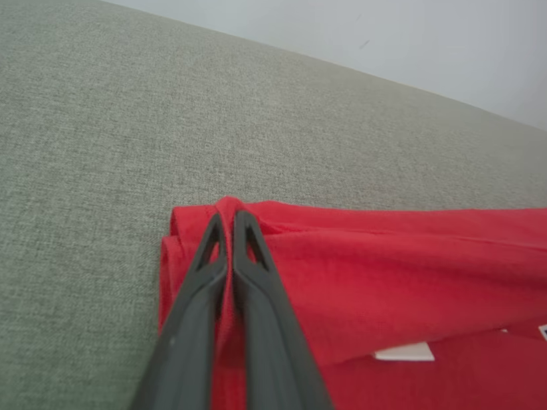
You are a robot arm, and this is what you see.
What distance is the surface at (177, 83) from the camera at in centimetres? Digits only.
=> 20.6
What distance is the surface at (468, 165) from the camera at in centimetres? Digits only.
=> 28.0
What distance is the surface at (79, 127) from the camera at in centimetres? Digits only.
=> 14.9
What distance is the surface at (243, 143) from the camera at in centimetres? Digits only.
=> 18.8
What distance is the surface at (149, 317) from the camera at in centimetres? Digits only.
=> 11.3
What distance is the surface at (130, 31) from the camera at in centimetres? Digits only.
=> 24.0
